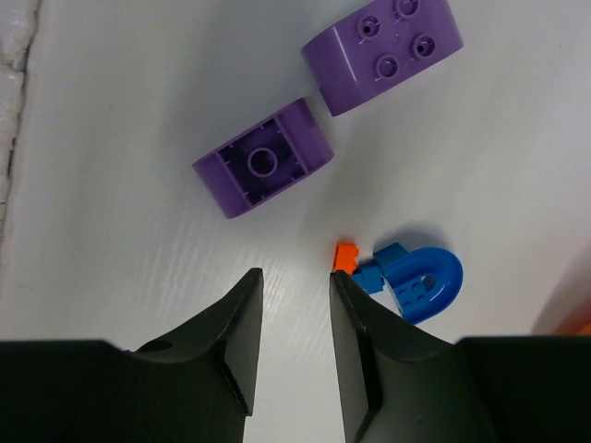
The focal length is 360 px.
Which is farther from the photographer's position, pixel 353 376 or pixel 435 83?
pixel 435 83

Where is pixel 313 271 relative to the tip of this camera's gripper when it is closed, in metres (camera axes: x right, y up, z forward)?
(0.009, -0.004, 0.052)

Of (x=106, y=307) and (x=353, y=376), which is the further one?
(x=106, y=307)

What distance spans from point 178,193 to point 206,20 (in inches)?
3.22

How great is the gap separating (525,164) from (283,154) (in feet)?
0.436

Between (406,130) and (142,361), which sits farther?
(406,130)

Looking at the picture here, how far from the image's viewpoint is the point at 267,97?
175 millimetres

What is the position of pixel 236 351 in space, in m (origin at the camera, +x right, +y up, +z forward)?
(-0.016, -0.030, 0.088)

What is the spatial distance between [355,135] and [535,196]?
0.354 feet

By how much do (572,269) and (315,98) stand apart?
7.18 inches

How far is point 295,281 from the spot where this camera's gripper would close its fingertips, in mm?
54

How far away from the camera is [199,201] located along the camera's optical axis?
0.186 m

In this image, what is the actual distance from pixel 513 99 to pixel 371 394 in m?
0.178

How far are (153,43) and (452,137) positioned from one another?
0.152 meters

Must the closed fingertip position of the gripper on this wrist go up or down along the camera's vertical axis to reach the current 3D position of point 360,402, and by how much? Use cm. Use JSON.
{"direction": "down", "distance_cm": 1.9}

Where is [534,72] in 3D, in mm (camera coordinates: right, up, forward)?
(118, 78, 183)

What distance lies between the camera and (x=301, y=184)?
18.8 cm

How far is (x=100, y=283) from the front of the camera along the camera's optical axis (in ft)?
0.633

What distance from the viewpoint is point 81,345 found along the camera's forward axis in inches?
1.35

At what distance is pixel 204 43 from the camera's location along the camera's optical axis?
16.7cm

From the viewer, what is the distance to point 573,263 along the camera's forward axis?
0.701 ft

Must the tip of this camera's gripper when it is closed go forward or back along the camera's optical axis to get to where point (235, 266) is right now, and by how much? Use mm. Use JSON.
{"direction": "forward", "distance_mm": 48}

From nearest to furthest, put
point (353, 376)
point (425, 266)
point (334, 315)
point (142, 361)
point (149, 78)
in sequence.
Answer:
point (142, 361), point (353, 376), point (334, 315), point (149, 78), point (425, 266)

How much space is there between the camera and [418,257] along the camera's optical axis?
187 millimetres

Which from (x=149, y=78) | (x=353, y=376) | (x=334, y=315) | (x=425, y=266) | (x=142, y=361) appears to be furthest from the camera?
(x=425, y=266)

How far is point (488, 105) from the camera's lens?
185mm

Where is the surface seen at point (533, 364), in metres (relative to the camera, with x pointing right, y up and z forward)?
(0.021, -0.013, 0.033)
